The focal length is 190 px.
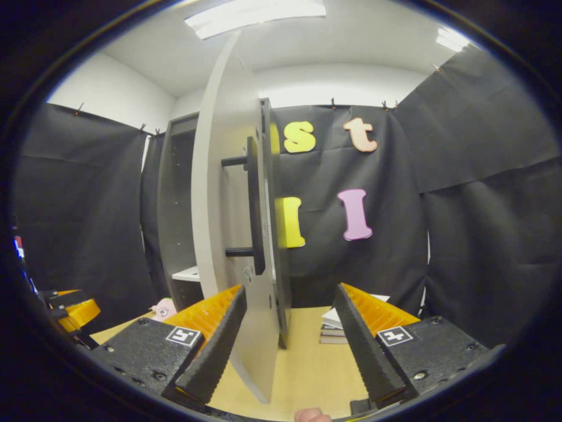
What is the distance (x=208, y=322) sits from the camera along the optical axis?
83 millimetres

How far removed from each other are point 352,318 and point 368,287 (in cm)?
83.1

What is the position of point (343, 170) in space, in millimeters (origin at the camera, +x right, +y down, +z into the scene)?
(297, -218, 839)

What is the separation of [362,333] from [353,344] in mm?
16

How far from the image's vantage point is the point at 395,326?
69 millimetres

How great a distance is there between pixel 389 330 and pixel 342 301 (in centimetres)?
5.9

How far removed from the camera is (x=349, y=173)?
0.839 m

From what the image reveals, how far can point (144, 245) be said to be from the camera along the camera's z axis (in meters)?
0.852

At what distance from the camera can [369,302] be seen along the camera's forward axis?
102mm

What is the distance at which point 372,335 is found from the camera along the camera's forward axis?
0.211 ft

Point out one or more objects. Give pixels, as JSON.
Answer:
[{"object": "cabinet door", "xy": [223, 194]}]

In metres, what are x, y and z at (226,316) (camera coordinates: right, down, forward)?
(-0.034, 0.071, 0.094)

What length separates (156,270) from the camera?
0.838 m

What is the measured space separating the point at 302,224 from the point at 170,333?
789 mm

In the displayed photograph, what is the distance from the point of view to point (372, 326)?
0.075m
